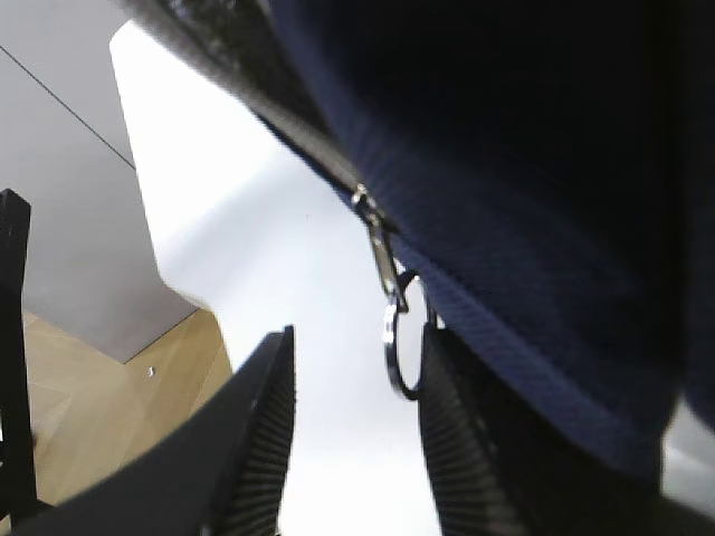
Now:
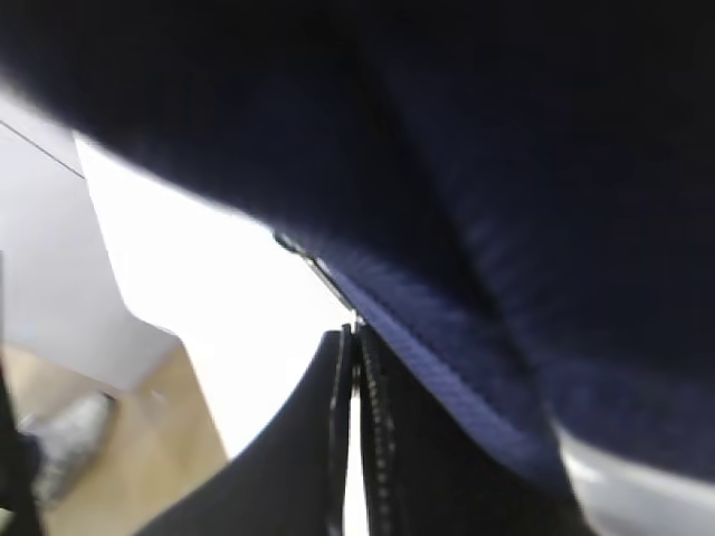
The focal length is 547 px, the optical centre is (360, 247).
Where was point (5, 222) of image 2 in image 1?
[5, 164]
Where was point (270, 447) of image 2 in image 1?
on the gripper
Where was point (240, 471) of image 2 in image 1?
on the gripper
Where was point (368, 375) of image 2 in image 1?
on the gripper
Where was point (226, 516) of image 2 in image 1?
on the gripper
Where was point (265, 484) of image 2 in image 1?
on the gripper
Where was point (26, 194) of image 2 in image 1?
[31, 140]
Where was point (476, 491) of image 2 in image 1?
on the gripper
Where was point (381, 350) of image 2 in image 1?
on the gripper
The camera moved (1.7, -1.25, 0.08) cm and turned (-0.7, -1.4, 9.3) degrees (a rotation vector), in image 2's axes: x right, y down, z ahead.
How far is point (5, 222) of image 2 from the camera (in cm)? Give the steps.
Match in image 1: (5, 164)
Lens distortion: small
Corrected for the turn = (5, 164) rotated by (0.7, 1.4, -9.3) degrees = (14, 215)
Shift in x = 14 - 5 = 9 px, too small to triangulate
Depth ≈ 107.5 cm
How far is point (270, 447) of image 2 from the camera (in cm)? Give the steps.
Match in image 1: it moves with the camera, so can't triangulate
Depth ≈ 7.4 cm
